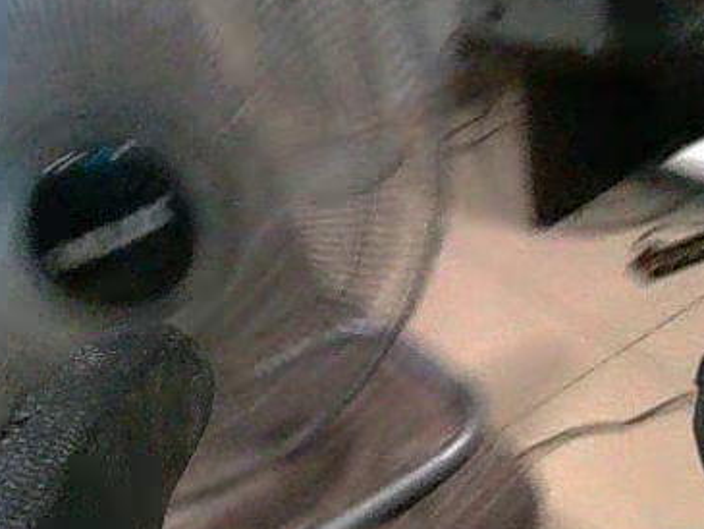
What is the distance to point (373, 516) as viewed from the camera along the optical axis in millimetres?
567

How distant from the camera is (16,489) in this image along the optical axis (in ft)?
0.212

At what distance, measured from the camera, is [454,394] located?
650mm

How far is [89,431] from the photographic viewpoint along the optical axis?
0.234 ft

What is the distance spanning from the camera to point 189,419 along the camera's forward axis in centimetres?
9.6

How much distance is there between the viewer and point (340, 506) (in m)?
0.587

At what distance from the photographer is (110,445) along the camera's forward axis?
0.240 feet

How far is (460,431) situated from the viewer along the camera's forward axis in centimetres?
61.4
